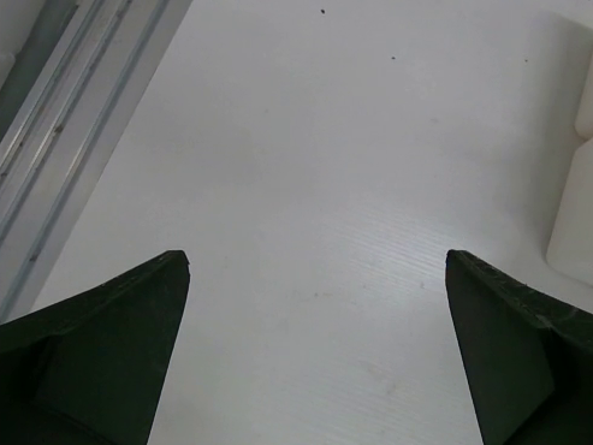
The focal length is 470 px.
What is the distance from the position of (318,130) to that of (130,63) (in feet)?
0.587

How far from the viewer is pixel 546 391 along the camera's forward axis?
0.077m

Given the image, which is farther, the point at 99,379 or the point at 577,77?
the point at 577,77

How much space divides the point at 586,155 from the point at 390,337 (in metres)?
0.240

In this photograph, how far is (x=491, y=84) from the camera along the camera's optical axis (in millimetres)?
441

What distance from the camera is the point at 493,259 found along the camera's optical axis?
40.5 centimetres

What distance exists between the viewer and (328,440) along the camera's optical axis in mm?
364

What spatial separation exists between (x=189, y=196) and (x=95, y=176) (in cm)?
8.1

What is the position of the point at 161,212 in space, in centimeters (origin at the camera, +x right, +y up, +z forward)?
(-10.9, 0.9, 39.1)

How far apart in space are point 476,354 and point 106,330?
86mm

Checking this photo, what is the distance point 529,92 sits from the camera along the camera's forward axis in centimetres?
44.3

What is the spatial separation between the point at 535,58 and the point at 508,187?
144 millimetres

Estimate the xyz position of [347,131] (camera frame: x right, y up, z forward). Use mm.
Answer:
(46, 82, 418)

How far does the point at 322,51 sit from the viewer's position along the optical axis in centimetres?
43.3

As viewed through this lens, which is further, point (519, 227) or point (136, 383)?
point (519, 227)

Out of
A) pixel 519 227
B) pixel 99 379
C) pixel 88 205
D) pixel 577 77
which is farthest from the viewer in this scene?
pixel 577 77

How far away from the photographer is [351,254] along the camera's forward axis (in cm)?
39.6

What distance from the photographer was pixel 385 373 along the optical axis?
37.8 cm

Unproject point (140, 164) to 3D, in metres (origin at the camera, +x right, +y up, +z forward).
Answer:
(-0.129, 0.048, 0.397)

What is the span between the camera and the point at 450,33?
449 millimetres

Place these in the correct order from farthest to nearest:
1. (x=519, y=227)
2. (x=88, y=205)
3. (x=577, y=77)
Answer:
(x=577, y=77)
(x=519, y=227)
(x=88, y=205)

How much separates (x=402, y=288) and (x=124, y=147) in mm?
260

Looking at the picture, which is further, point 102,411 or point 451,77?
point 451,77
